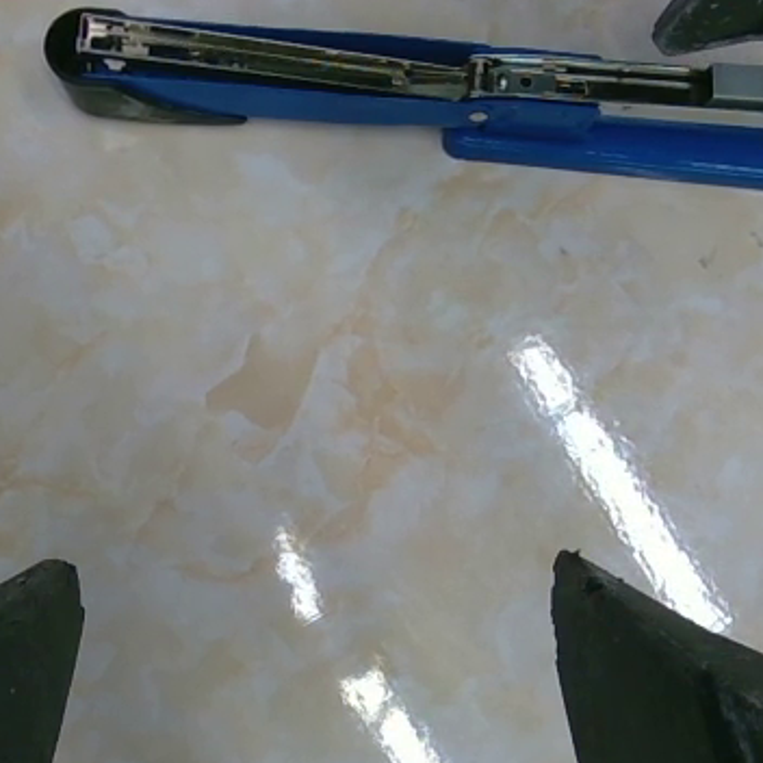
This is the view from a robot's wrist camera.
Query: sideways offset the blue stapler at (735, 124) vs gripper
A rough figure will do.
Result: Right: 0.15 metres.
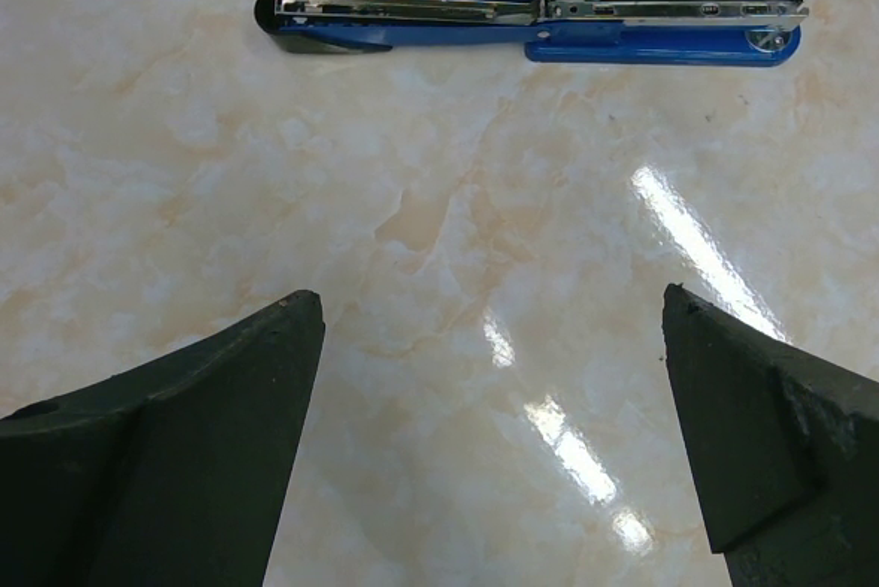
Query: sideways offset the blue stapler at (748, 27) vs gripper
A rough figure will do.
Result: Right: 0.14 metres.
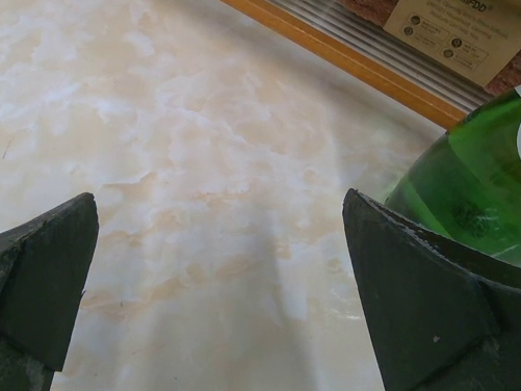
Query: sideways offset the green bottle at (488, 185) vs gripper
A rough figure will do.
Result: Right: 0.10 metres.
